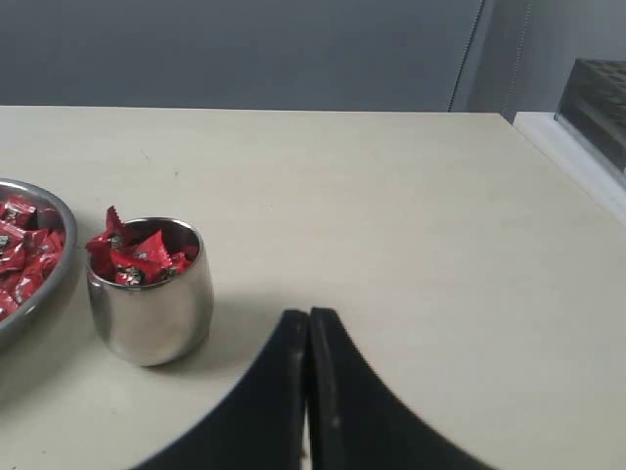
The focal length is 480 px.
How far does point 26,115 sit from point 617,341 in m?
0.67

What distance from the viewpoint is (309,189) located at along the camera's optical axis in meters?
0.50

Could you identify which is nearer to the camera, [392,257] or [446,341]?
[446,341]

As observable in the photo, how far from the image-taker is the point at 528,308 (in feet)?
1.23

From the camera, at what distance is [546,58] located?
0.85 m

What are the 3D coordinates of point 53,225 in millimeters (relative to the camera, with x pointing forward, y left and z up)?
(392, 208, -9)

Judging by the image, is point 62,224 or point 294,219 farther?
point 294,219

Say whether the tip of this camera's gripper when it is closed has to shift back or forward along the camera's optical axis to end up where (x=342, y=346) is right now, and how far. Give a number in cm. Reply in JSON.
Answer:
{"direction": "back", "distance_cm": 2.5}

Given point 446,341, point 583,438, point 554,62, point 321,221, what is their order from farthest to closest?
point 554,62 → point 321,221 → point 446,341 → point 583,438

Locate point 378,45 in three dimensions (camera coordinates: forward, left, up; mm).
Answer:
(915, -126, 319)

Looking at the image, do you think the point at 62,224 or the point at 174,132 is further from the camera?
the point at 174,132

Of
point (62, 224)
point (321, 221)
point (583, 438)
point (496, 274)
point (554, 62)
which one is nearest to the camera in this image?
point (583, 438)

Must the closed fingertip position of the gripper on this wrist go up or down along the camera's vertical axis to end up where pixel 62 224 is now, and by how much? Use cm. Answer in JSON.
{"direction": "up", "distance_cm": 2.4}

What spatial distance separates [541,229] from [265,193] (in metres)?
0.27

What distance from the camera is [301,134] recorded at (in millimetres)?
609

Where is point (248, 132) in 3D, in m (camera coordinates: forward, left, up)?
(0.603, 0.078, 0.103)

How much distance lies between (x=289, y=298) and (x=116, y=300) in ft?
0.44

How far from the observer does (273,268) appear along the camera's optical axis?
395 millimetres

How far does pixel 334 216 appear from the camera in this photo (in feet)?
1.52

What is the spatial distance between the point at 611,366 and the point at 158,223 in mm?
321

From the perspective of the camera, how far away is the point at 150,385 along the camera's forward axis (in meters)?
0.30

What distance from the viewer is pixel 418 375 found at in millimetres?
317

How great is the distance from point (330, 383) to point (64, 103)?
3.133ft

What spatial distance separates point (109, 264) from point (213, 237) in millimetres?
153

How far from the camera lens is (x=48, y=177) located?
489 mm

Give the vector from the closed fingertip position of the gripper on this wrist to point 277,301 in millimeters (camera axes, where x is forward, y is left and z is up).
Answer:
(245, 25, -33)

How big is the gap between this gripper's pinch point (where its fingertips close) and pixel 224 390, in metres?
0.20
